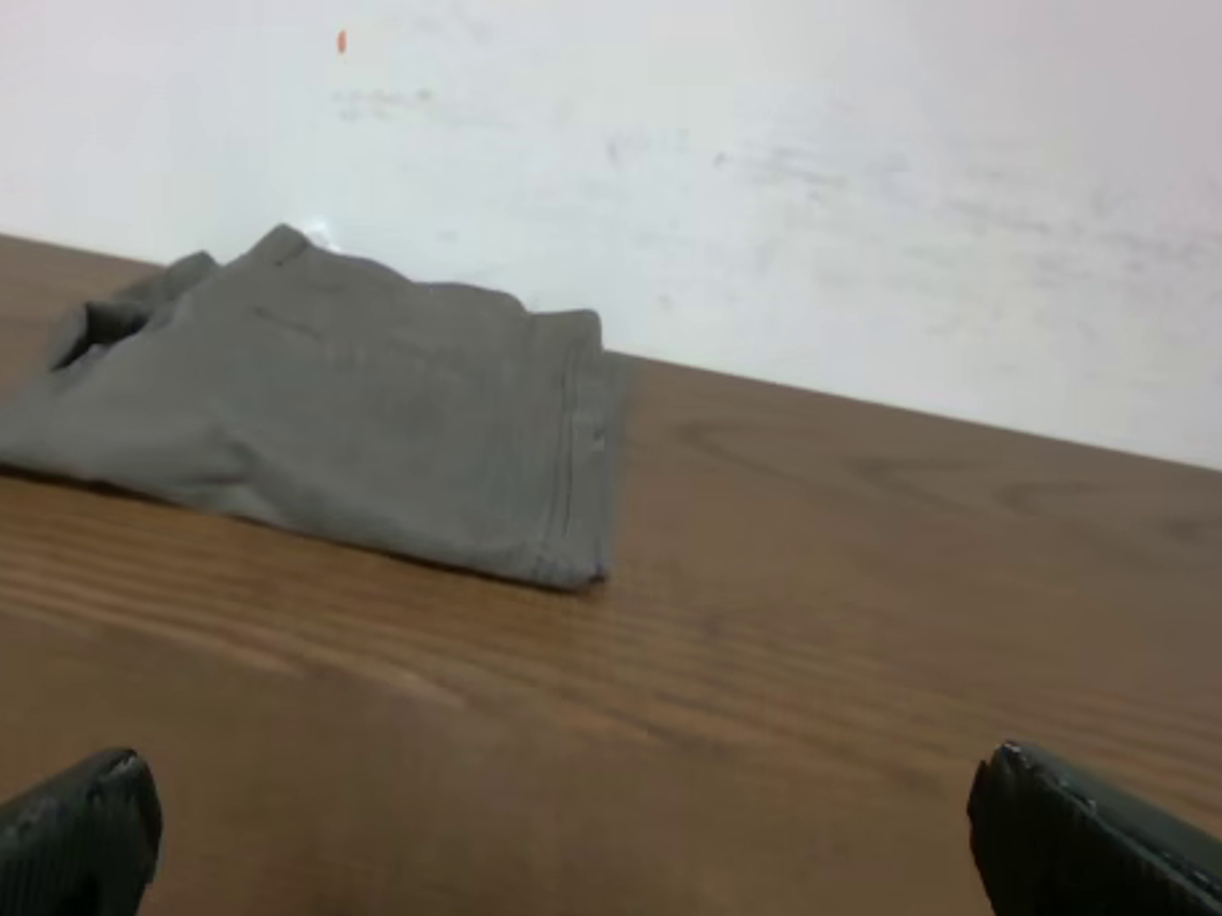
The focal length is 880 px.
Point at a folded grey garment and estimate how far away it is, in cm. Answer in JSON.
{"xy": [334, 404], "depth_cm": 42.6}
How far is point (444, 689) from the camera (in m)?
0.326
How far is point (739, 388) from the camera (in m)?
0.602
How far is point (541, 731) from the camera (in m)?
0.316
